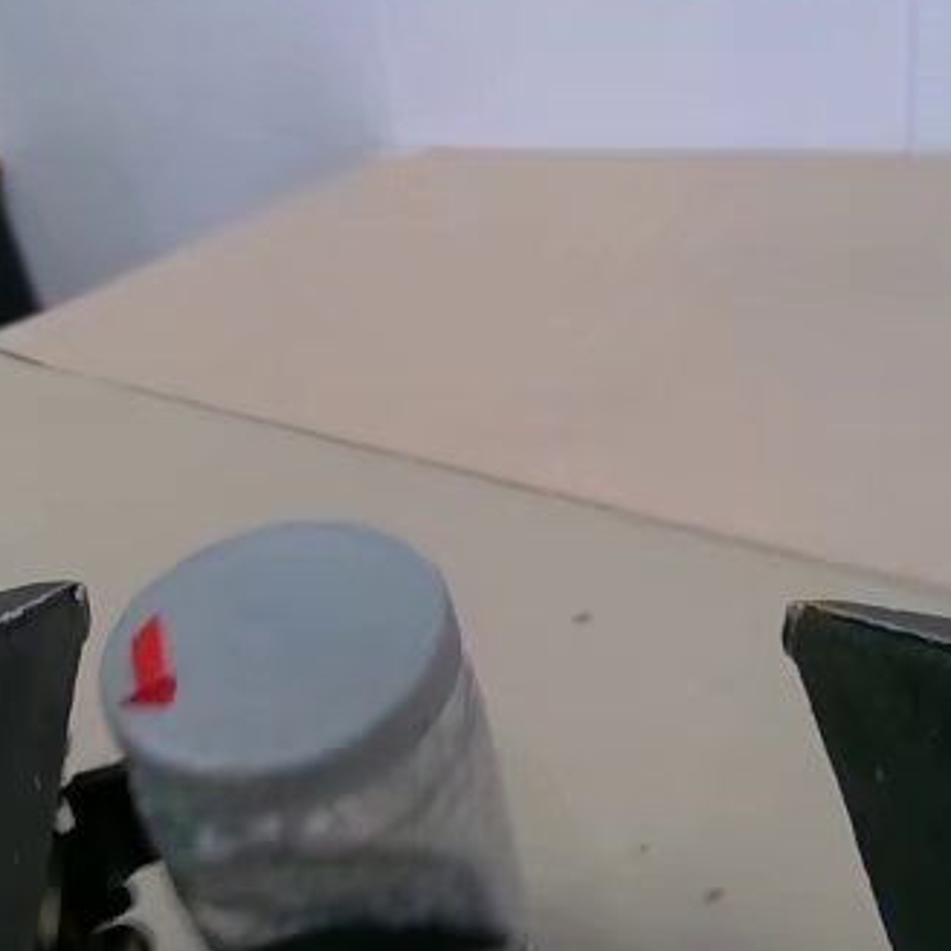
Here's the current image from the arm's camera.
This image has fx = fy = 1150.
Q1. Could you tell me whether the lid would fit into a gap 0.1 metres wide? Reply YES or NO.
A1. YES

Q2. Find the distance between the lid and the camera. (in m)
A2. 0.176 metres

